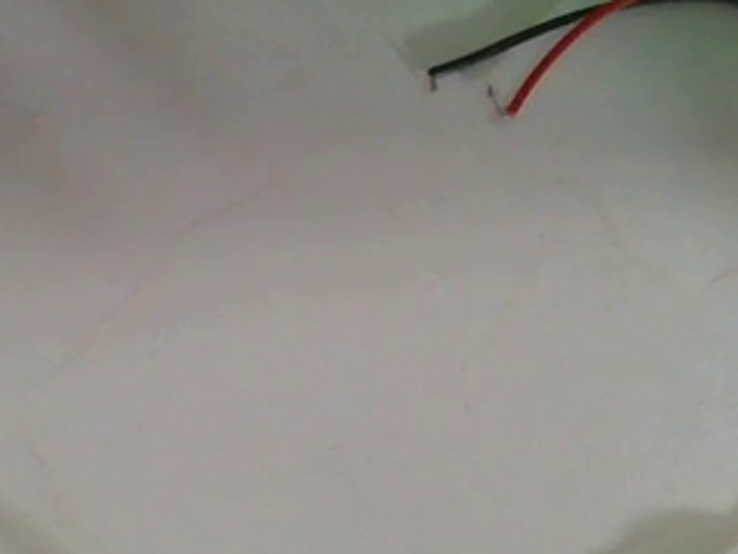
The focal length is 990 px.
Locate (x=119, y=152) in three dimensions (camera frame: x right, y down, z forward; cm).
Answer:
(-6.1, -3.0, 24.0)

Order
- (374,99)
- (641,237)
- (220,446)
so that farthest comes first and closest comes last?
(641,237) → (374,99) → (220,446)

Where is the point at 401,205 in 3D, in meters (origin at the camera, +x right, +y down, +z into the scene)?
(0.008, -0.019, 0.274)

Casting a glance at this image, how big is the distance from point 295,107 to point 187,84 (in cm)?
3.0

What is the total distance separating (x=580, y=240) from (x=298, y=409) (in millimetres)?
103

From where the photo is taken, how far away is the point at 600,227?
0.304 metres

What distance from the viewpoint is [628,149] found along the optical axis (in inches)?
12.33

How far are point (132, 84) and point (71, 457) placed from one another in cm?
9.2

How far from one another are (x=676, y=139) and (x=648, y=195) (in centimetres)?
2.2

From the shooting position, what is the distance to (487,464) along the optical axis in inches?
10.78

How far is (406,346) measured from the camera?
26.8 centimetres

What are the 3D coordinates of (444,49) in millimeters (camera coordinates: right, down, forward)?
(20, -63, 288)

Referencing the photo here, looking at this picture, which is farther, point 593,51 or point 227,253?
point 593,51

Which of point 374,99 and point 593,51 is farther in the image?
point 593,51

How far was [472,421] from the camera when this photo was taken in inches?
10.77

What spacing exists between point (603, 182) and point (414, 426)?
0.320ft

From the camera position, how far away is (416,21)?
285 mm

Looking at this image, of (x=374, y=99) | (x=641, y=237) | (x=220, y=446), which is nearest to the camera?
(x=220, y=446)

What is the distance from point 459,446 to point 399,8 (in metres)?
0.122

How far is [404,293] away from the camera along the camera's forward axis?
27.0cm

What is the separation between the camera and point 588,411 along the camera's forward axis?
0.958ft

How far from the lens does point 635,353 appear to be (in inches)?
11.92

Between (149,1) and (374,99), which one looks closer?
(149,1)
